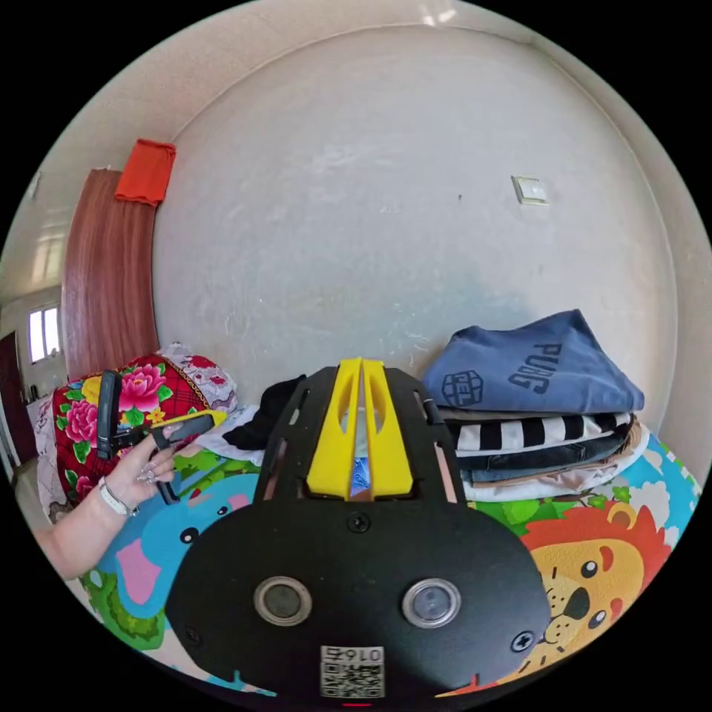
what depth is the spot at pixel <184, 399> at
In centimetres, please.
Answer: roughly 64.4 cm
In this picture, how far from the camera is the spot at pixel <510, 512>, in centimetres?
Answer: roughly 24.9 cm
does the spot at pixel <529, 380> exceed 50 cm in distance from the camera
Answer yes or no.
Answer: no
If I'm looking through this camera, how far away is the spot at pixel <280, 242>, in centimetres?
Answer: roughly 69.0 cm
